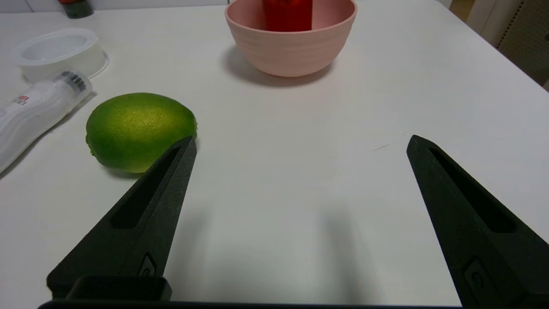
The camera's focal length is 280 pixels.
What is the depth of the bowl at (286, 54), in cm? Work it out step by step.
True size: about 12.2 cm
Edges: (233, 38), (346, 38)
Size in the image = 346 - 233 = 113 px
Depth = focal length * true size / size in the image = 280 * 12.2 / 113 = 30.2 cm
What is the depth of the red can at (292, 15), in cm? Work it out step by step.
True size: about 5.5 cm
Edges: (265, 15), (312, 15)
Size in the image = 312 - 265 = 47 px
Depth = focal length * true size / size in the image = 280 * 5.5 / 47 = 32.8 cm
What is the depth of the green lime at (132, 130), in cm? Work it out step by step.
True size: about 7.7 cm
Edges: (94, 156), (177, 101)
Size in the image = sqrt((177 - 94)^2 + (156 - 101)^2) = 100 px
Depth = focal length * true size / size in the image = 280 * 7.7 / 100 = 21.6 cm
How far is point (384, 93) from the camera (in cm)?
32.2
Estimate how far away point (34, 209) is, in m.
0.225
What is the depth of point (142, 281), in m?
0.059
